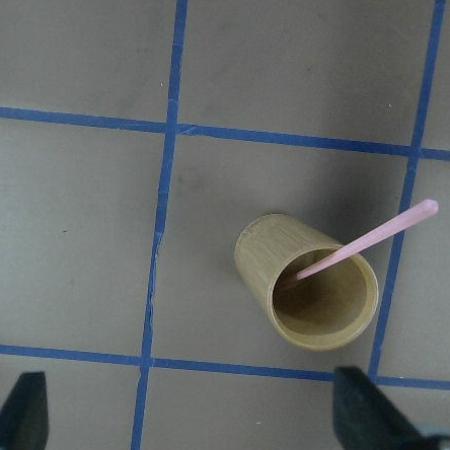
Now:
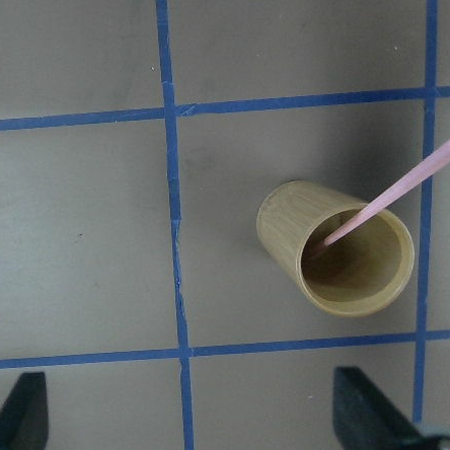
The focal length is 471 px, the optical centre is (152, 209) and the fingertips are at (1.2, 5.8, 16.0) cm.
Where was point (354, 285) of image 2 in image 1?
[317, 321]
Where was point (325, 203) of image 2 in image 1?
[304, 239]
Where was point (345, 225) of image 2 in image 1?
[318, 263]
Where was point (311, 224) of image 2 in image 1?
[288, 257]
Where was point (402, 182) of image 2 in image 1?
[377, 231]
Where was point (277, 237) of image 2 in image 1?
[253, 264]
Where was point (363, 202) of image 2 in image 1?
[338, 244]
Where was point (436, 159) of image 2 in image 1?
[411, 215]
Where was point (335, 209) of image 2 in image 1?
[312, 246]
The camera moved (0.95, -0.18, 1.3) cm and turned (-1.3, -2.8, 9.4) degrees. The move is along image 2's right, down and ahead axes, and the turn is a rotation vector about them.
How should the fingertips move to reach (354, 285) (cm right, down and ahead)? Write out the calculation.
In image 1: (317, 321)
Lens distortion: small
With the camera's turn undone = (317, 321) rotated by (1.3, 2.8, -9.4) degrees = (358, 281)
Parallax in x = 358 - 354 = 4 px, too small to triangulate
Depth ~ 37.1 cm
Right of the camera = (x - centre x) * depth / focal length = (354 - 152) * 37.1 / 471 = 15.9 cm
Down from the camera = (y - centre y) * depth / focal length = (285 - 209) * 37.1 / 471 = 6.0 cm
Offset = (right, down, depth) - fingertips = (15.9, 6.0, 37.1) - (1.2, 5.8, 16.0) = (14.7, 0.2, 21.1) cm
Between the fingers? no
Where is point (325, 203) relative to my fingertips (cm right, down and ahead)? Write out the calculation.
In image 1: (304, 239)
Lens distortion: small
With the camera's turn undone = (304, 239) rotated by (1.3, 2.8, -9.4) degrees = (332, 201)
Parallax in x = 332 - 325 = 7 px, too small to triangulate
Depth ~ 33.9 cm
Right of the camera = (x - centre x) * depth / focal length = (325 - 152) * 33.9 / 471 = 12.5 cm
Down from the camera = (y - centre y) * depth / focal length = (203 - 209) * 33.9 / 471 = -0.4 cm
Offset = (right, down, depth) - fingertips = (12.5, -0.4, 33.9) - (1.2, 5.8, 16.0) = (11.3, -6.2, 17.9) cm
Between the fingers? no
